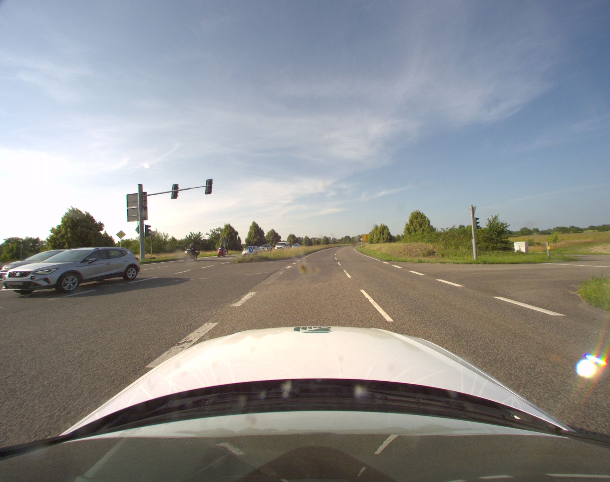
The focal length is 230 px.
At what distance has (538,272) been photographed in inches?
412

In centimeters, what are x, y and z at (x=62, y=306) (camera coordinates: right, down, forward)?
(-655, 176, 606)

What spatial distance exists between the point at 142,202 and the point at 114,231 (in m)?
3.65

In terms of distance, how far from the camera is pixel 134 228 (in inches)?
885

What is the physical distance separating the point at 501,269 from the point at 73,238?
145 feet

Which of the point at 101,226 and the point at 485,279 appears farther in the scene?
the point at 101,226

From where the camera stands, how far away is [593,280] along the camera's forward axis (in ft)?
23.3

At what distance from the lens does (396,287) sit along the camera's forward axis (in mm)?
7903

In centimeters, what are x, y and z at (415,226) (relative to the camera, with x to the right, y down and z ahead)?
(1698, -206, 3638)

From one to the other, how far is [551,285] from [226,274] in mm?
13251

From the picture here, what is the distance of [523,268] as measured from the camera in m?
12.2

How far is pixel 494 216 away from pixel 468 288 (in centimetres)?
1886

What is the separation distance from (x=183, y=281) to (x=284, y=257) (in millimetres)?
13386

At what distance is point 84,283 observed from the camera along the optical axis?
334 inches

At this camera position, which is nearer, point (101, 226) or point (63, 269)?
point (63, 269)

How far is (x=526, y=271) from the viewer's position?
36.4 ft

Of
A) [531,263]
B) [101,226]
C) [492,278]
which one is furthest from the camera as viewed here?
[101,226]

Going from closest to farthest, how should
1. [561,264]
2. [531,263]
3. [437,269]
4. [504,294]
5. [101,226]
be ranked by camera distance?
1. [504,294]
2. [437,269]
3. [561,264]
4. [531,263]
5. [101,226]

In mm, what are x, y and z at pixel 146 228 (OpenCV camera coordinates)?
(-15325, -1053, 21477)

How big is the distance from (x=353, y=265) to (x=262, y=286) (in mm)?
9135

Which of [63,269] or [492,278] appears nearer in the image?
[63,269]

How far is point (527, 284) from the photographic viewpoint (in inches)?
309

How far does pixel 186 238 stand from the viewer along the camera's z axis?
66718 millimetres
